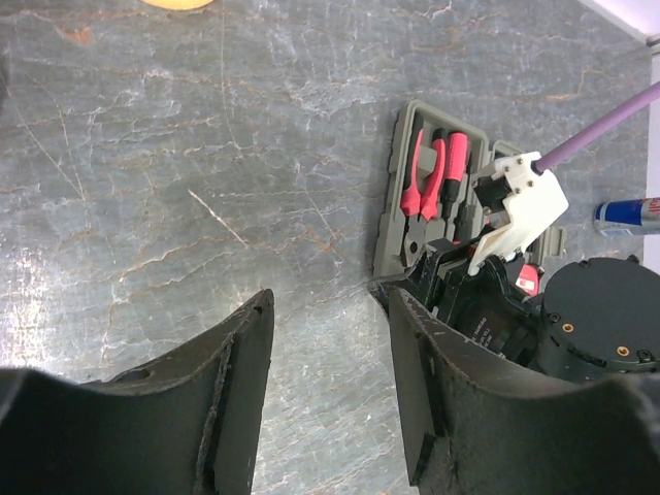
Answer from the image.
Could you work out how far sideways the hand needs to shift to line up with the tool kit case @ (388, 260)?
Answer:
2.1 inches to the right
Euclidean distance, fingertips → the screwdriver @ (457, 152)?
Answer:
13.8 inches
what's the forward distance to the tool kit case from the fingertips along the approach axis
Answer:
6.7 inches
